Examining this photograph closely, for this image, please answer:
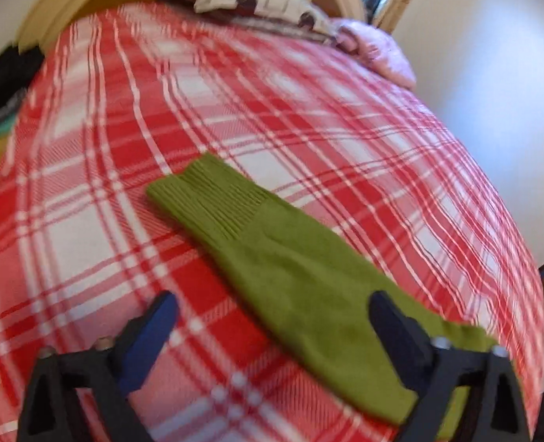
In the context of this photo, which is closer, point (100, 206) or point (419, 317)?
point (100, 206)

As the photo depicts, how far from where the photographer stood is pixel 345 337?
0.454 ft

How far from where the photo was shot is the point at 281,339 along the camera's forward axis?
126mm

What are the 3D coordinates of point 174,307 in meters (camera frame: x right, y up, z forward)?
(-0.047, -0.042, 0.105)

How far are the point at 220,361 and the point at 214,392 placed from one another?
0.057 feet

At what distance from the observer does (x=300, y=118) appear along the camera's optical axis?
28.4 centimetres

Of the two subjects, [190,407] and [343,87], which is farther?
[343,87]

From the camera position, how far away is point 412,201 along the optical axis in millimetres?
288

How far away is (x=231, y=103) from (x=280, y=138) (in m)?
0.07

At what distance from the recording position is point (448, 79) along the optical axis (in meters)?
1.29

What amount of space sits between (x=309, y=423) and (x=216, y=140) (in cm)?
22.3

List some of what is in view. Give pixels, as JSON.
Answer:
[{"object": "white wall", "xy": [496, 114]}]

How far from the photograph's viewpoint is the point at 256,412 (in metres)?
0.10

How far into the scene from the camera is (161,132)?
185 mm

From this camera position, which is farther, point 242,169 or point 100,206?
point 242,169

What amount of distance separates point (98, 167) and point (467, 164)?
0.98 m

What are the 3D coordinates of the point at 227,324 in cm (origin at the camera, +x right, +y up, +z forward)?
(-2.4, -5.6, 12.1)

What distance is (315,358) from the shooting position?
0.398 feet
